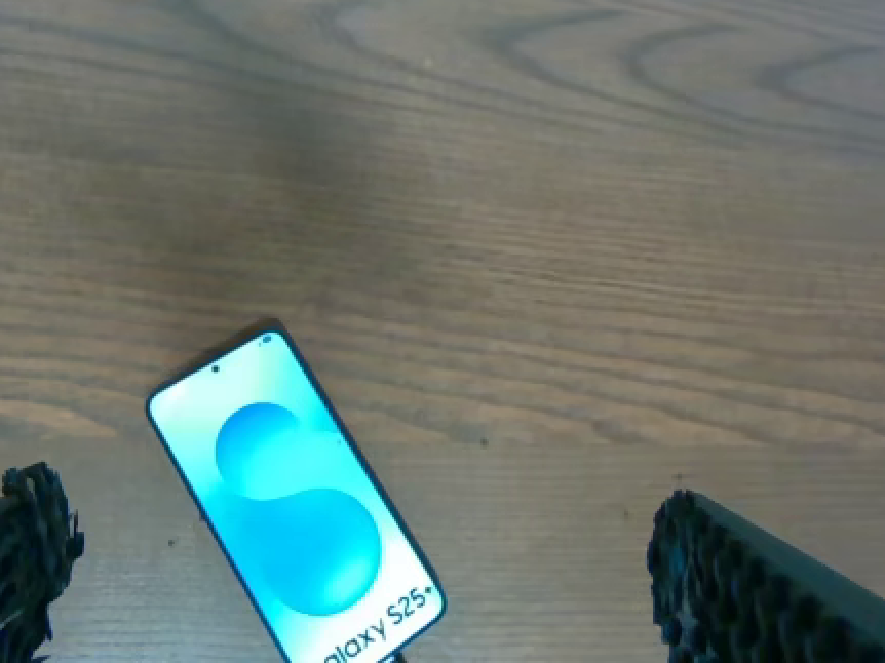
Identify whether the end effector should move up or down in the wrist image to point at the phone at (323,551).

Down

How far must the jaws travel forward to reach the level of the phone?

Approx. 151 mm

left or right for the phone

Left

